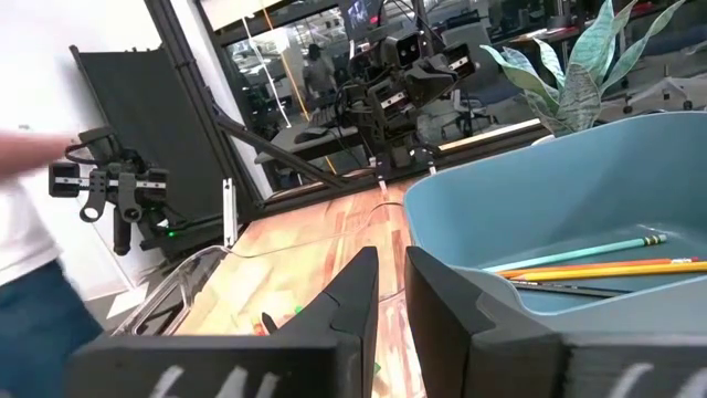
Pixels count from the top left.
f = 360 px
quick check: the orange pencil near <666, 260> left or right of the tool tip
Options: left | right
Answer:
right
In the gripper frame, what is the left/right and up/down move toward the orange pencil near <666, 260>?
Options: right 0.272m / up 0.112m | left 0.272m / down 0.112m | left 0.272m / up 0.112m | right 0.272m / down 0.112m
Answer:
right 0.272m / down 0.112m
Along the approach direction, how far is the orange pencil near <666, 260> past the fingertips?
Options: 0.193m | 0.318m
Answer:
0.193m
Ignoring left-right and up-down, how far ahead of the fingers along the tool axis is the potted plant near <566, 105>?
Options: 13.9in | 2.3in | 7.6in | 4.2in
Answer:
13.9in
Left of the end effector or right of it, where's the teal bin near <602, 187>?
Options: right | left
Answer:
right
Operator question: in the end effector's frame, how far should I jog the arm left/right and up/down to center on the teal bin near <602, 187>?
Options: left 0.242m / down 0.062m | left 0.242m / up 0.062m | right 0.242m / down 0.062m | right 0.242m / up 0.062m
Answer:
right 0.242m / down 0.062m
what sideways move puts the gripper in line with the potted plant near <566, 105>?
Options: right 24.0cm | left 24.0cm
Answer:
right 24.0cm
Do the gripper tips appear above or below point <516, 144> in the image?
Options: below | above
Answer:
below
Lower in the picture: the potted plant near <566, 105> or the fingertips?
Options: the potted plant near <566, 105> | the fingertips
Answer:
the fingertips
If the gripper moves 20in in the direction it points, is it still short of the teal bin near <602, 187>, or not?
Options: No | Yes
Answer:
No
